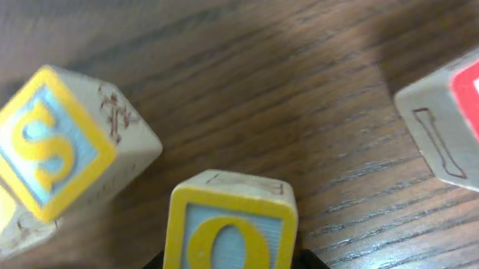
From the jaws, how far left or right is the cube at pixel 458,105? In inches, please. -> 1.8 right
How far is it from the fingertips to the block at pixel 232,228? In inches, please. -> 1.3
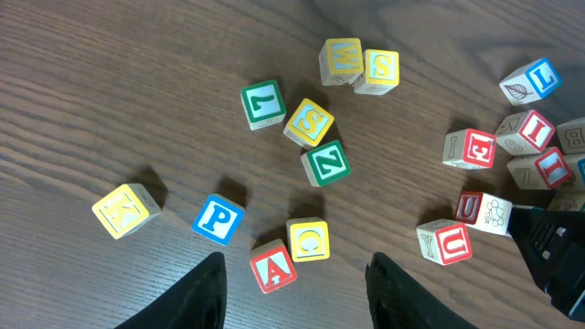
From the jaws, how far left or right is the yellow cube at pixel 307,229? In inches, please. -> 0.4 right
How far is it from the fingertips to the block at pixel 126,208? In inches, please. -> 6.8
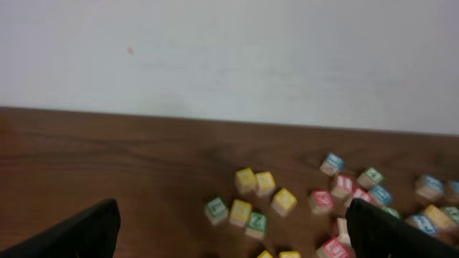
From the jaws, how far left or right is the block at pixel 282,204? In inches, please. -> 3.5 right
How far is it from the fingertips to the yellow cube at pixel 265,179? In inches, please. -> 13.8
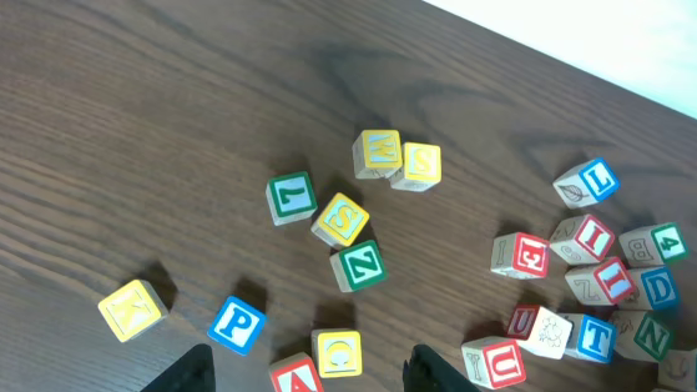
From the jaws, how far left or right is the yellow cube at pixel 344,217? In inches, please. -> 1.1 right
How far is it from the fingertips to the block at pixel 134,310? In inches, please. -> 8.0
